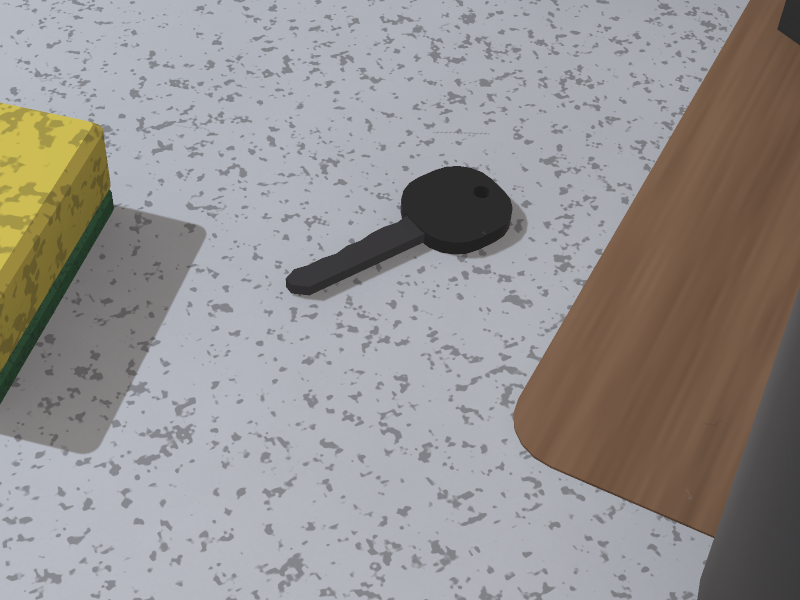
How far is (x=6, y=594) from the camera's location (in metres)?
0.248

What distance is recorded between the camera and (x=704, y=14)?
1.237 feet

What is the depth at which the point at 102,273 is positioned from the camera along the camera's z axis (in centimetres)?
30.1

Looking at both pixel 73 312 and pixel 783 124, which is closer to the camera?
pixel 73 312

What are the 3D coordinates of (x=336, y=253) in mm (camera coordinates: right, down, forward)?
(-14, -10, 304)

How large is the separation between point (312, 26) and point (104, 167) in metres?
0.087

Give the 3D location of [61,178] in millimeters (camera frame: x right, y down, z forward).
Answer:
(-69, -25, 284)

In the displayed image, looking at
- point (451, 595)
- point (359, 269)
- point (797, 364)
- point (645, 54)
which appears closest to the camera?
point (797, 364)

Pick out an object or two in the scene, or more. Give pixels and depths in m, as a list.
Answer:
- key (428, 218): 0.313 m

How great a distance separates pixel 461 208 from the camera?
315mm

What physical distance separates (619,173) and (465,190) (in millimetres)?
40

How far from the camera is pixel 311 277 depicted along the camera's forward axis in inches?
11.78

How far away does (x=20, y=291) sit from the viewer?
0.272m

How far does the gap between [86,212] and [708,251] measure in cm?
13.8

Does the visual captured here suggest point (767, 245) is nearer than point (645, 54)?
Yes

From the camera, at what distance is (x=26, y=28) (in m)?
0.358

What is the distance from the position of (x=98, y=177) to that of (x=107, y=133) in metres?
0.035

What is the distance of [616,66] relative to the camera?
36.0 cm
